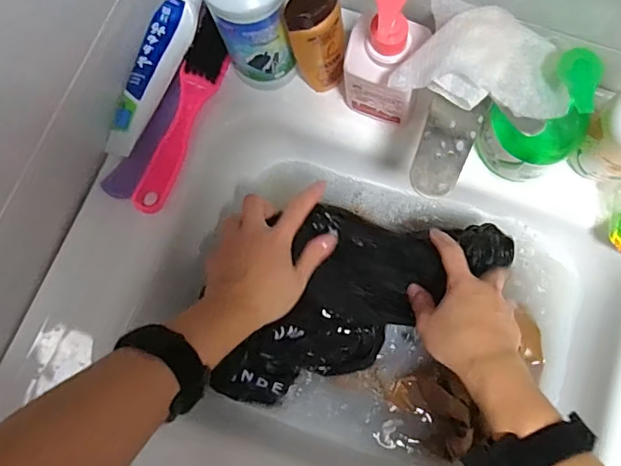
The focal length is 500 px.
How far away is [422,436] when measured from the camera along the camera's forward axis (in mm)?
477

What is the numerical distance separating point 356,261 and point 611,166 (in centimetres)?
24.8

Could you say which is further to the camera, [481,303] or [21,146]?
[21,146]

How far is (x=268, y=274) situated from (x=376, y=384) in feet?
0.56

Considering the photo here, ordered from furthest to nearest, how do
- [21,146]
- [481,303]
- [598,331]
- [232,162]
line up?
[232,162]
[598,331]
[21,146]
[481,303]

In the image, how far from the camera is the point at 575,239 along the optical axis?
494mm

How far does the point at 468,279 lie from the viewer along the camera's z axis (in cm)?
38.8

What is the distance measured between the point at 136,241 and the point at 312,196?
0.17 metres

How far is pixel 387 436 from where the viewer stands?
48.4 cm

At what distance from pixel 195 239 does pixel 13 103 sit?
0.19 meters

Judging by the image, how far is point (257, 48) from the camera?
43.3cm

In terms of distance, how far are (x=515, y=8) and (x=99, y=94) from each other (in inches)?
15.58

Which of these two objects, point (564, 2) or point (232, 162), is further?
point (232, 162)

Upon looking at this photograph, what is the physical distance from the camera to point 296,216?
45.4 cm

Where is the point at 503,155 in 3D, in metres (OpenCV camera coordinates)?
(0.173, -0.069, 0.423)

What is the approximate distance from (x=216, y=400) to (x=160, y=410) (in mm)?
159

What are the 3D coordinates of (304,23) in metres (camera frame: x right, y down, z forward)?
(-0.003, -0.167, 0.396)

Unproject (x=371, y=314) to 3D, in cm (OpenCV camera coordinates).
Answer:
(6.3, 8.2, 49.8)

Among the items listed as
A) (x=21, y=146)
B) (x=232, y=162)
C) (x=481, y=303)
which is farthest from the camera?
(x=232, y=162)

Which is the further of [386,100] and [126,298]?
[126,298]

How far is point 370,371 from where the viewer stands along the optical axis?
502mm

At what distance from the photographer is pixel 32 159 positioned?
42.8cm

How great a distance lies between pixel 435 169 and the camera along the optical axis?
364 mm
